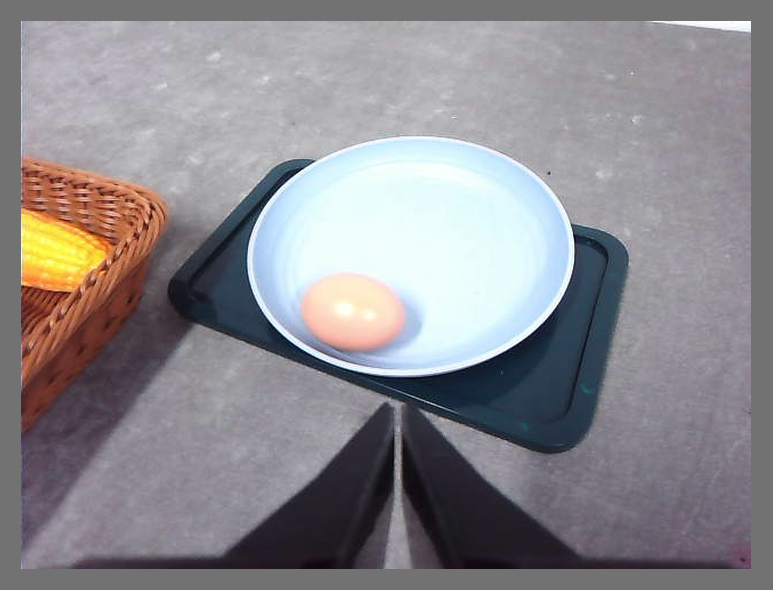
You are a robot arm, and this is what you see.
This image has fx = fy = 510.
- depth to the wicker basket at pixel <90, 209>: 32.6 cm
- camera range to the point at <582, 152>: 41.8 cm
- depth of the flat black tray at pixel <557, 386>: 28.0 cm
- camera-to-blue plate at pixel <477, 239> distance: 34.6 cm
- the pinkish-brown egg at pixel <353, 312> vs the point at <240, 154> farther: the point at <240, 154>
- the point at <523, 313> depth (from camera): 29.5 cm
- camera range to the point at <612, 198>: 38.2 cm
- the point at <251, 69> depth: 52.7 cm
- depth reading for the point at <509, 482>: 25.3 cm
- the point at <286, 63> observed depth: 53.1 cm
